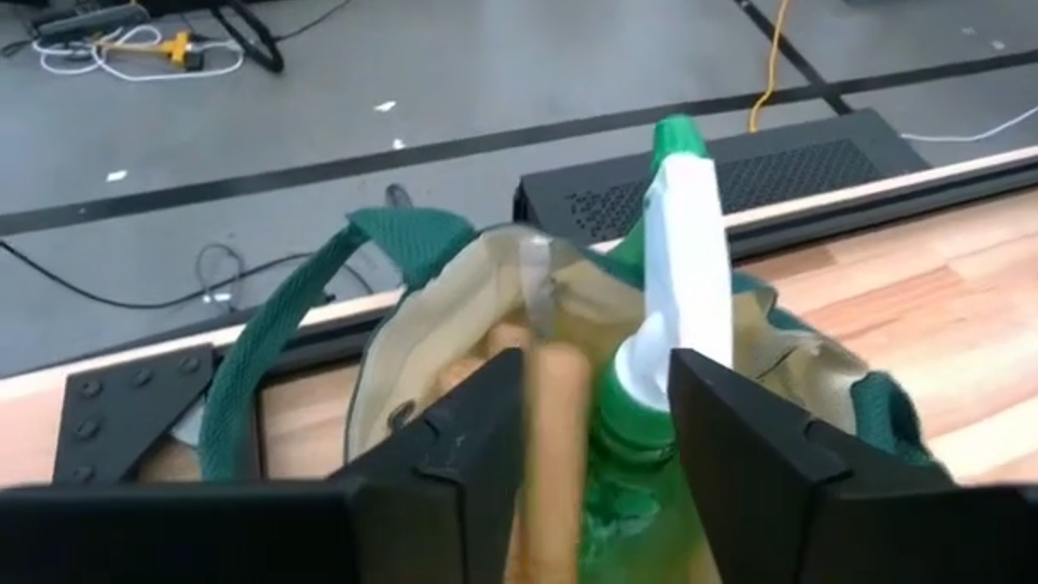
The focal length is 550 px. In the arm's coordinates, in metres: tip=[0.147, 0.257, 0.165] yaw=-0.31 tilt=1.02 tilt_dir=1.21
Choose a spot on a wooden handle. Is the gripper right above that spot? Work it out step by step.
Wooden handle: pixel (553, 456)
Spot straight below the gripper: (574, 466)
Gap right in the image ≈ -0.006 m
Gap up in the image ≈ 0.001 m
Image right, in the arm's axes = (cos(yaw), sin(yaw)) = (cos(-0.31), sin(-0.31)) = (0.952, -0.305)
Image up, in the arm's axes = (-sin(yaw), cos(yaw)) = (0.305, 0.952)
Move = gap right × image right + gap up × image up = -0.006 × (0.952, -0.305) + 0.001 × (0.305, 0.952) = (-0.005, 0.003) m
New position = tip + move = (0.147, 0.257) + (-0.005, 0.003) = (0.142, 0.260) m
Distance to move = √((-0.005)² + 0.003²) = 0.006 m
Lined up (within 0.02 m)? 0.006 < 0.02, so yes
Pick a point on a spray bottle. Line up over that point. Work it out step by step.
Spray bottle: pixel (685, 262)
Spot straight below the gripper: (574, 466)
Gap right in the image ≈ 0.025 m
Gap up in the image ≈ 0.040 m
Image right, in the arm's axes = (cos(yaw), sin(yaw)) = (cos(-0.31), sin(-0.31)) = (0.952, -0.305)
Image up, in the arm's axes = (-sin(yaw), cos(yaw)) = (0.305, 0.952)
Move = gap right × image right + gap up × image up = 0.025 × (0.952, -0.305) + 0.040 × (0.305, 0.952) = (0.036, 0.030) m
New position = tip + move = (0.147, 0.257) + (0.036, 0.030) = (0.183, 0.287) m
Distance to move = √(0.036² + 0.030²) = 0.047 m
Lined up before the move (within 0.02 m)? 0.047 ≥ 0.02, so no
